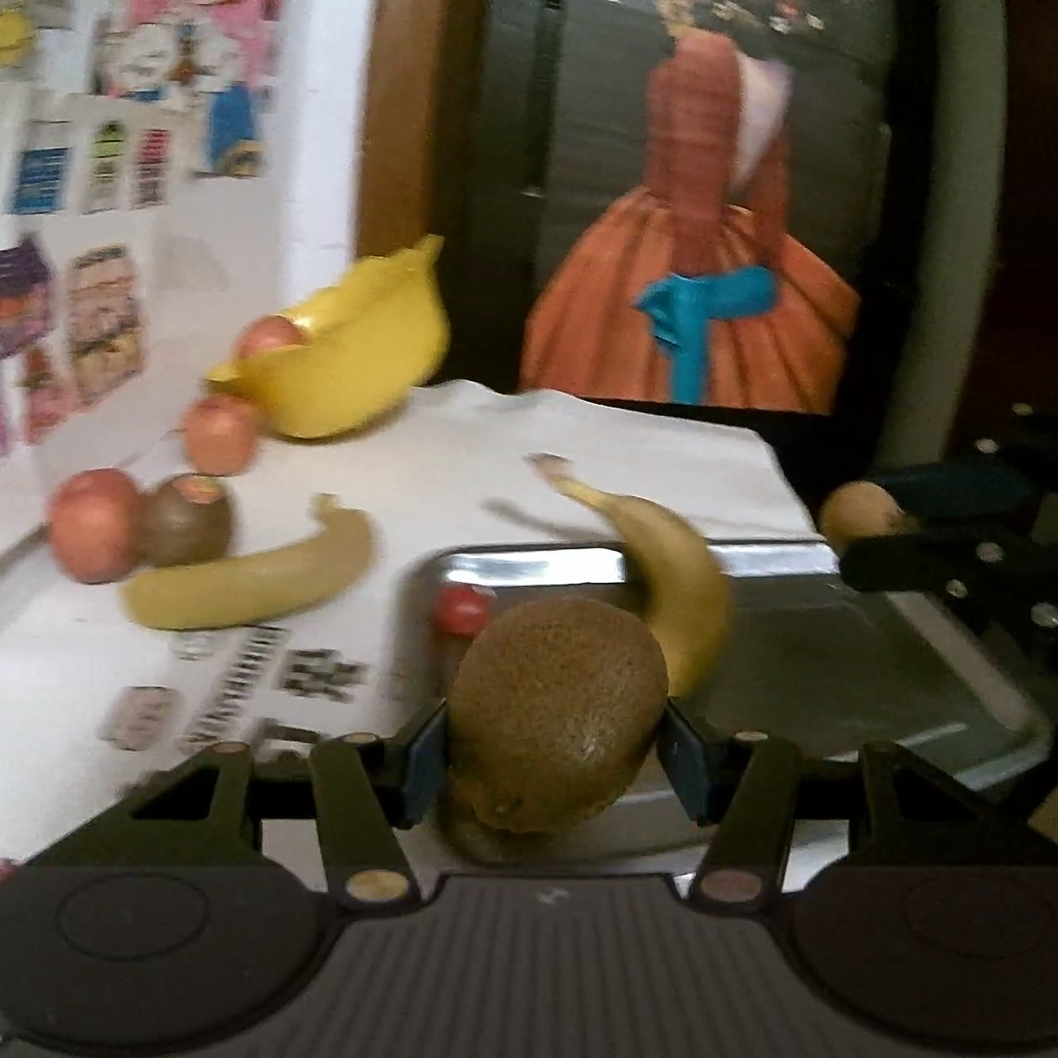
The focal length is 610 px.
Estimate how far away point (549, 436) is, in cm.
51.8
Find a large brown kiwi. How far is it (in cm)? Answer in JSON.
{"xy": [560, 692], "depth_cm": 13.3}
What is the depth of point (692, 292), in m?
0.856
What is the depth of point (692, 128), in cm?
70.7
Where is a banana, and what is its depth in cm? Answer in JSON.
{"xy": [244, 589], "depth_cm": 25.6}
